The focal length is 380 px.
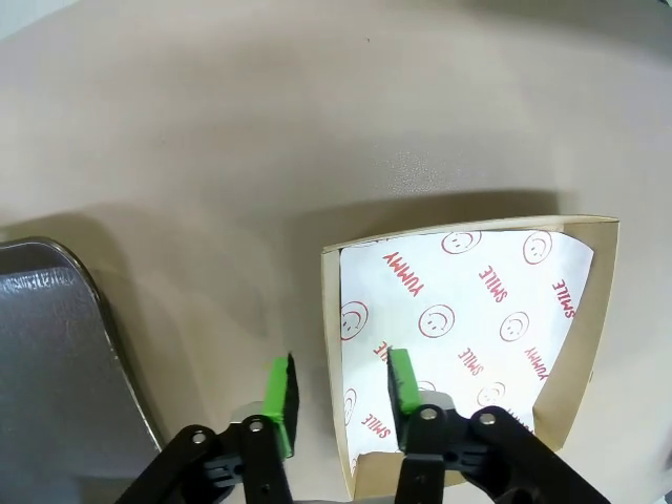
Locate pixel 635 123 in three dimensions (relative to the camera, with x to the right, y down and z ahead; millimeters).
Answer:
(163, -73, 151)

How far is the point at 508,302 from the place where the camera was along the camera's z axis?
0.170 m

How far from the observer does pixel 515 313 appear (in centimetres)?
17.2

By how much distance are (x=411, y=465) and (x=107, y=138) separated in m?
0.162

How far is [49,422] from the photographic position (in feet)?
0.576

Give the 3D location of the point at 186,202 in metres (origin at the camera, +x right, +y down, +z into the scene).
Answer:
(-0.061, -0.023, 0.147)

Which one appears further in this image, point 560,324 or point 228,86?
point 560,324

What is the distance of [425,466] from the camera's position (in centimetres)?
7.8

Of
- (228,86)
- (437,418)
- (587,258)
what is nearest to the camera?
(437,418)

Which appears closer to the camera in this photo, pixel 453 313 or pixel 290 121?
pixel 290 121

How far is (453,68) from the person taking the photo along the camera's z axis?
5.48 inches

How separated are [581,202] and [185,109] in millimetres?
187

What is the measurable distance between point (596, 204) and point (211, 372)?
0.697 ft

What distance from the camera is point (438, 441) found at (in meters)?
0.086

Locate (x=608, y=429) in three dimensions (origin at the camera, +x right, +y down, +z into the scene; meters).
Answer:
(0.218, 0.138, 0.224)

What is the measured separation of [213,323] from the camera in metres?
0.165

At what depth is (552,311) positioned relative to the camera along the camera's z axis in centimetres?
17.2

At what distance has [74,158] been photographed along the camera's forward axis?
13.6 centimetres

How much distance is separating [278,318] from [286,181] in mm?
61

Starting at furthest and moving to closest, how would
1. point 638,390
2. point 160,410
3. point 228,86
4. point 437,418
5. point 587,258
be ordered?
point 638,390, point 160,410, point 587,258, point 228,86, point 437,418

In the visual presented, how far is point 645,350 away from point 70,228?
0.357 meters

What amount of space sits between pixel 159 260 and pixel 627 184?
239 millimetres

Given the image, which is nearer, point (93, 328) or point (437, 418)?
point (437, 418)
